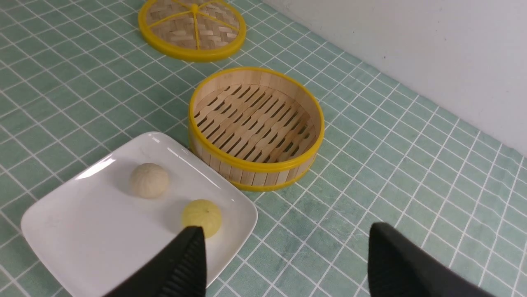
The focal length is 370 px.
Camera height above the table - 491 mm
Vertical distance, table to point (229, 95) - 26 mm
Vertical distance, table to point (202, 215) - 45 mm
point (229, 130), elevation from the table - 26 mm
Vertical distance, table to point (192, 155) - 25 mm
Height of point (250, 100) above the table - 26 mm
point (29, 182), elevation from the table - 0 mm
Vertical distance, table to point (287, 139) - 26 mm
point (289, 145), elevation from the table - 26 mm
